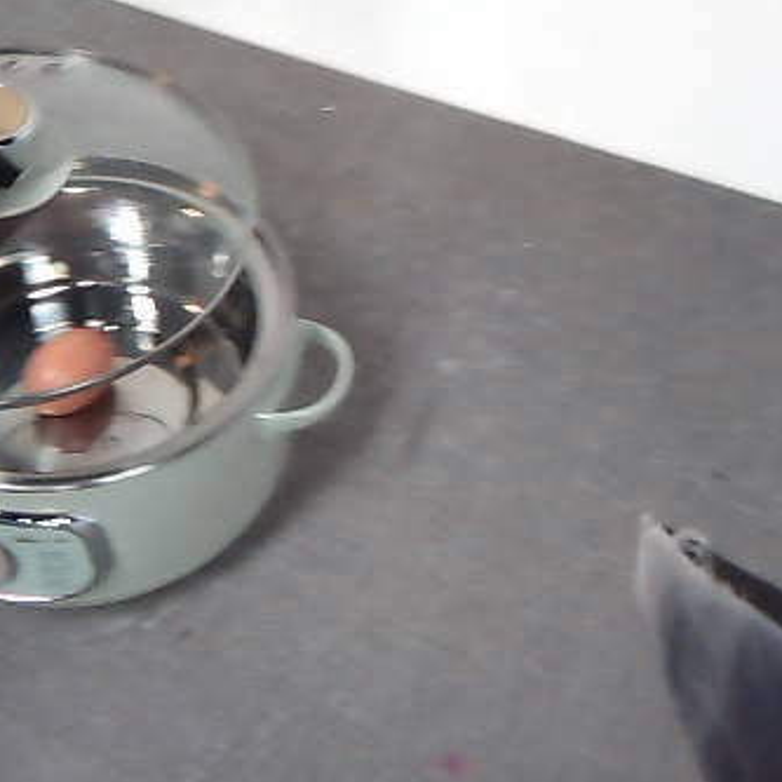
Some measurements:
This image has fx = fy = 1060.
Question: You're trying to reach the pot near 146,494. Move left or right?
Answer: left

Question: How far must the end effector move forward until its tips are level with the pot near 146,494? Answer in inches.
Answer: 13.0

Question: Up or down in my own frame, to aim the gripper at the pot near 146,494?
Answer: down

